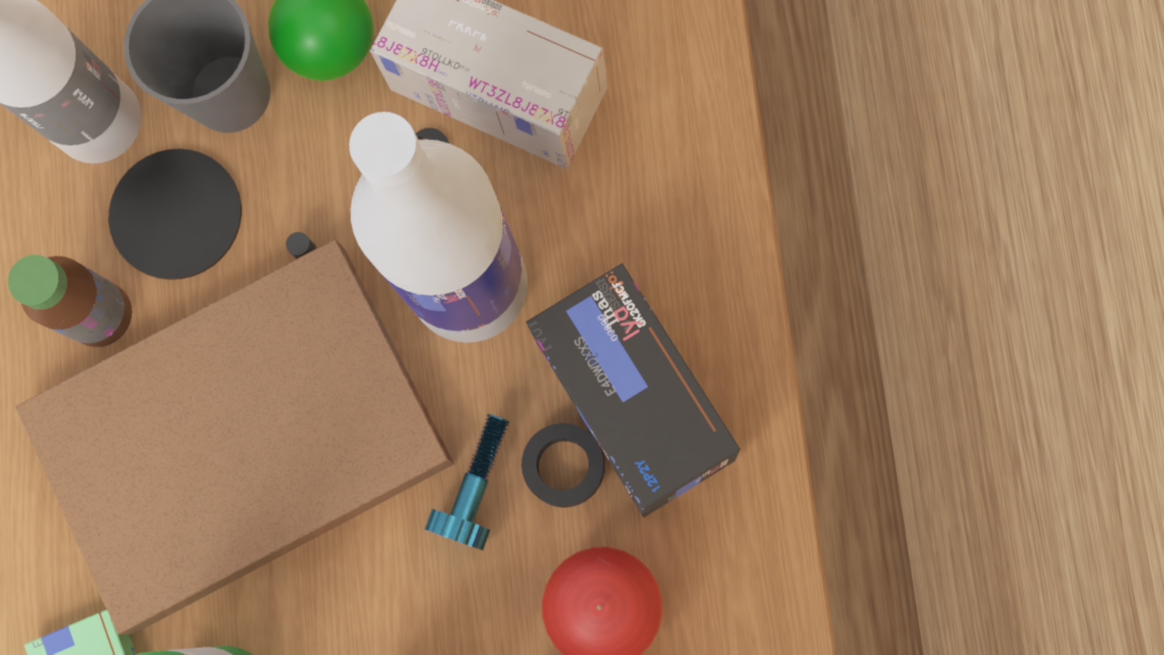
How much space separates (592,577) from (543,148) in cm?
27.2

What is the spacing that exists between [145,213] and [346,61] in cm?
16.7

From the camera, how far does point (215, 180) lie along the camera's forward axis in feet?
3.29

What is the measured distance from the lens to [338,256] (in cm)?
96.0

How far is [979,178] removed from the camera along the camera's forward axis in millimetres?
1073

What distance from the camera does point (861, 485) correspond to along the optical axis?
5.228 feet

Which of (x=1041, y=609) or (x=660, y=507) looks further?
(x=1041, y=609)

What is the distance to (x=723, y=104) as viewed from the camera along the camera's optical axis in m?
1.00

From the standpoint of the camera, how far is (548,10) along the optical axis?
3.327ft

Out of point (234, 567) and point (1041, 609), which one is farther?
point (1041, 609)

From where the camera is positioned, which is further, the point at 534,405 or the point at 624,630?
the point at 534,405

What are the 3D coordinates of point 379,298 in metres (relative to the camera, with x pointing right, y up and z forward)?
(-0.130, 0.018, 0.985)

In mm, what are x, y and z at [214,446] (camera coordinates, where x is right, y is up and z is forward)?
(-226, -73, 943)

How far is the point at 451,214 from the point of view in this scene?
76.4cm

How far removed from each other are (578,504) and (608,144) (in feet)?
0.77

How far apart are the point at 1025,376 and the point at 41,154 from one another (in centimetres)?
66.5

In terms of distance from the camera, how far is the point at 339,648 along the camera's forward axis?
0.95 meters

